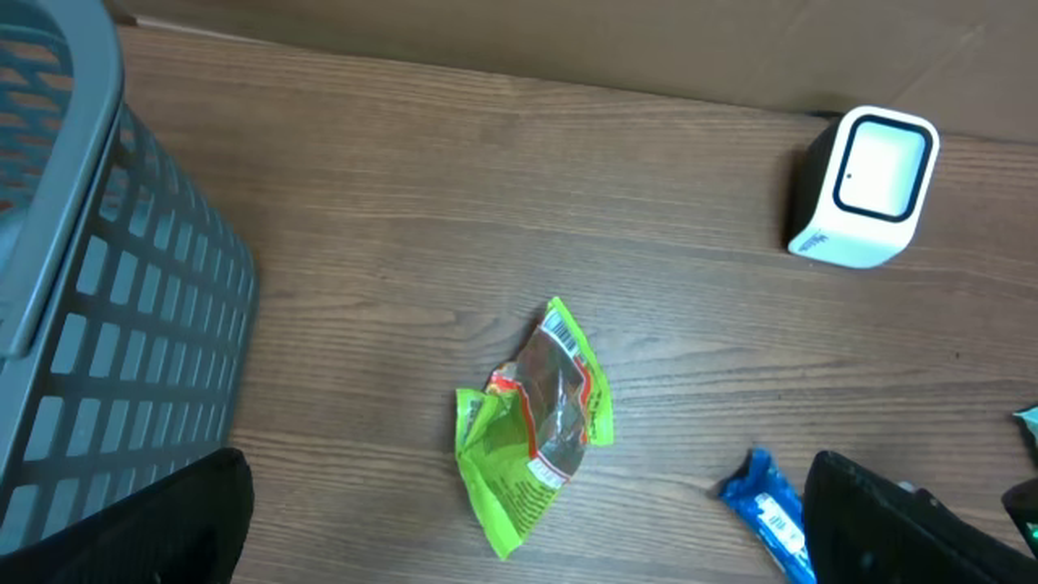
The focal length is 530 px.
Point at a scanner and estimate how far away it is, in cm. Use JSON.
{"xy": [870, 185], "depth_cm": 45.6}
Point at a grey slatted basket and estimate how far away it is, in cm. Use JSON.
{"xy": [81, 292], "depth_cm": 24.1}
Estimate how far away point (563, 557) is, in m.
0.436
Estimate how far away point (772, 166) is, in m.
0.536
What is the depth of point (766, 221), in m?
0.520
